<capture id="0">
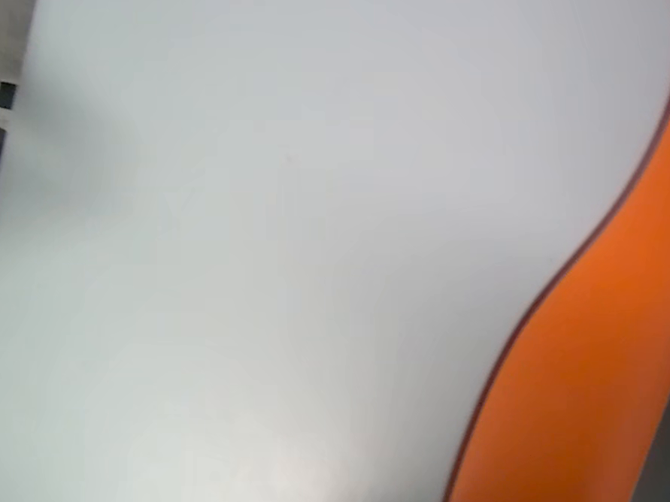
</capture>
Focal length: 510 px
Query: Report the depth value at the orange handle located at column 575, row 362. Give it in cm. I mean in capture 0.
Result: The distance from the camera to the orange handle located at column 575, row 362 comes out to 7.3 centimeters.
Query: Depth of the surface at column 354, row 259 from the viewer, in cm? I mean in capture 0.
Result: The surface at column 354, row 259 sits 8.8 centimeters from the camera.
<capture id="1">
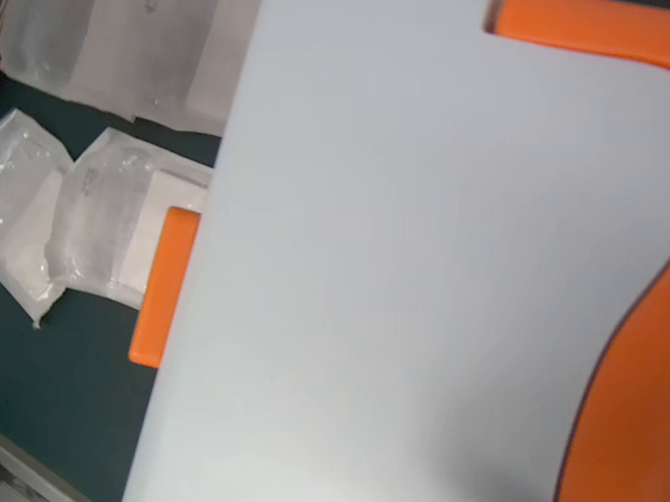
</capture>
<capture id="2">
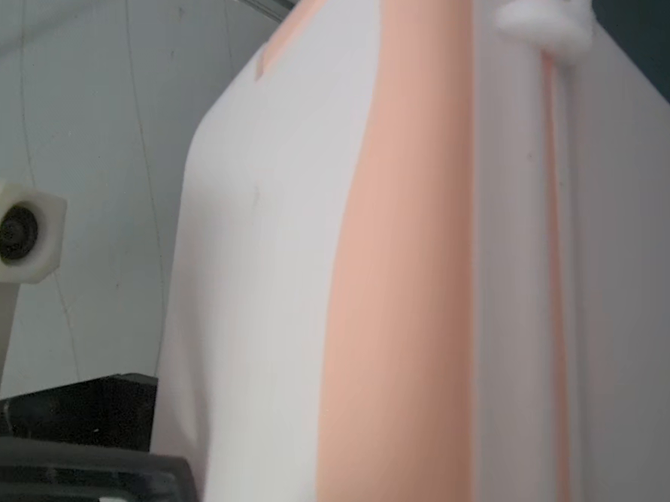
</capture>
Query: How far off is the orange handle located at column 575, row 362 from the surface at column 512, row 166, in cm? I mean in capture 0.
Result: The vector from the surface at column 512, row 166 to the orange handle located at column 575, row 362 has a length of 3.0 centimeters.
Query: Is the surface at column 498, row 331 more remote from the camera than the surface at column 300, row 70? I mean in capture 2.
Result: nope
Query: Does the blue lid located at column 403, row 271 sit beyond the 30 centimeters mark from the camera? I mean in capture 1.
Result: nope
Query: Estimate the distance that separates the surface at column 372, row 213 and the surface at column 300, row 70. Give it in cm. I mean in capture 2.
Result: Measured in 3D, the distance from the surface at column 372, row 213 to the surface at column 300, row 70 is 6.3 centimeters.
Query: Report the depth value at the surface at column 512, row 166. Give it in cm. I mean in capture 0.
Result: The surface at column 512, row 166 is at a depth of 7.6 centimeters.
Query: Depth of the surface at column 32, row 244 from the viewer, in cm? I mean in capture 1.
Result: Judging by eye, the surface at column 32, row 244 is 40.8 centimeters from the camera.
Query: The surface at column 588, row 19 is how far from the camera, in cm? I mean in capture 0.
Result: The surface at column 588, row 19 lies at roughly 7.1 centimeters from the camera.
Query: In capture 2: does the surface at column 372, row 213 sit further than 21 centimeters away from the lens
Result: nope
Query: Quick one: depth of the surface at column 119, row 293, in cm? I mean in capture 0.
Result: Looking through the camera, the surface at column 119, row 293 is about 11.5 centimeters away.
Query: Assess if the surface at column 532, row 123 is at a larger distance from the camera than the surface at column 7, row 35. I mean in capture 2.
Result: nope
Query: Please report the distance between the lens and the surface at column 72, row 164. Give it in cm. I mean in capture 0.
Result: Along the camera's viewing axis, the surface at column 72, row 164 is 12.1 centimeters out.
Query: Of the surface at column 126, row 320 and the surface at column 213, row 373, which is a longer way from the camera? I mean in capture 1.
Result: In terms of distance to the camera, between the surface at column 126, row 320 and the surface at column 213, row 373 the larger belongs to the surface at column 126, row 320.
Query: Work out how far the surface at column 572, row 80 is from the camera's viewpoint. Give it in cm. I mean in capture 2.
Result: Measured from the camera, the surface at column 572, row 80 is 10.1 centimeters away.
